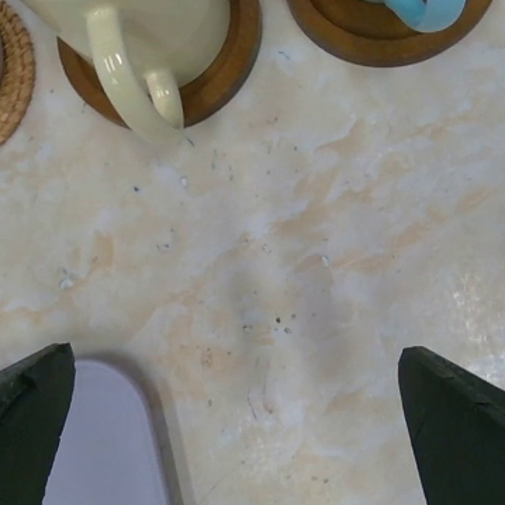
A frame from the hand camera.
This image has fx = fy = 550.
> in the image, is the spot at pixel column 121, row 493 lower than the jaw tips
yes
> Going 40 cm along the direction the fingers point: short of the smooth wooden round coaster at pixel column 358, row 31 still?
no
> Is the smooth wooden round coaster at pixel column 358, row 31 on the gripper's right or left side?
right
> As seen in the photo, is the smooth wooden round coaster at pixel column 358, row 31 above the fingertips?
yes
